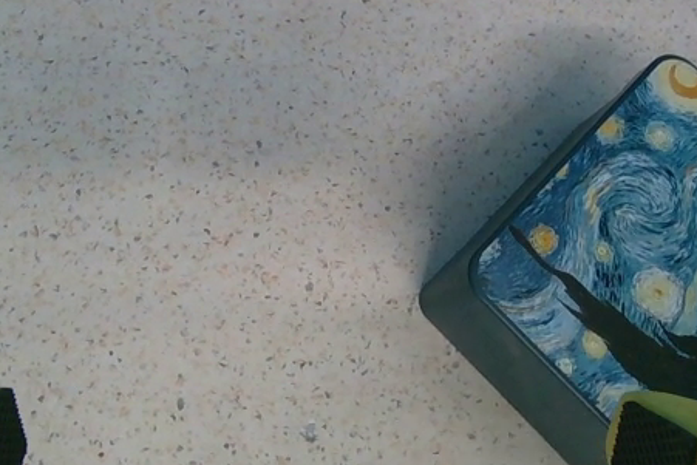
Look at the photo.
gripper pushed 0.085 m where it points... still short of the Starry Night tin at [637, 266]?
Yes
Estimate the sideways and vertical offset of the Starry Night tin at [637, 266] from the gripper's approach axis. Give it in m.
0.141 m to the right, 0.071 m down
